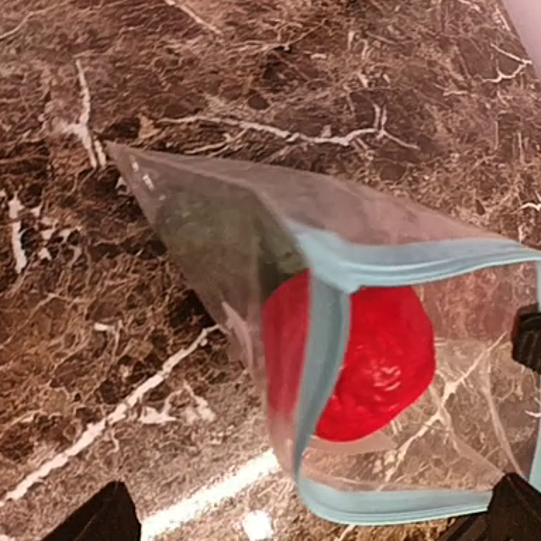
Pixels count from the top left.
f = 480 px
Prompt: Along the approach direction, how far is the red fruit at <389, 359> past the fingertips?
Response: It's 7.3 cm.

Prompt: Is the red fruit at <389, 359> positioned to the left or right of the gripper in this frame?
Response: Right, judging by the image.

